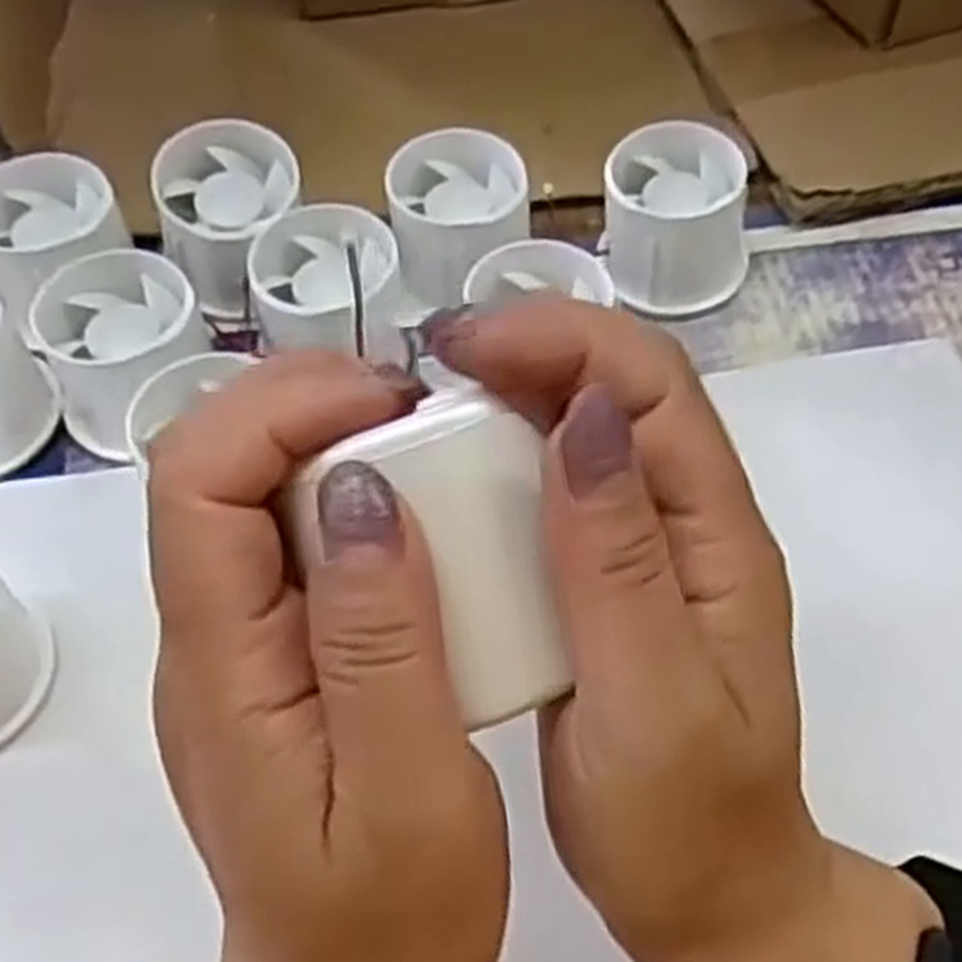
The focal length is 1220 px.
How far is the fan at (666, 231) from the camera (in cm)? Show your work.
Endpoints: (675, 120), (675, 318)
Actual span ≈ 7.5 cm
Span in pixels = 318 − 120 = 198 px
Distance = focal length × actual span / span in pixels = 1220 × 7.5 / 198 = 46.2 cm
